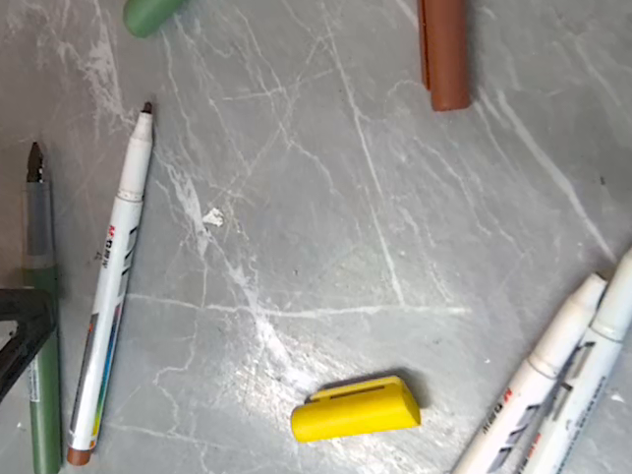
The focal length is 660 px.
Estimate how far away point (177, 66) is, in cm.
23.0
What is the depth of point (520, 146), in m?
0.19
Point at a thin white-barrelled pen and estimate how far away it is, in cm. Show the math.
Pixel: (104, 313)
Edges: (76, 465), (147, 104)
Span in pixels = sqrt((147 - 76)^2 + (465 - 104)^2) = 368 px
Actual span: about 13.1 cm
Distance from the camera = focal length * actual span / span in pixels = 660 * 13.1 / 368 = 23.5 cm
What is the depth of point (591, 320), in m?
0.18
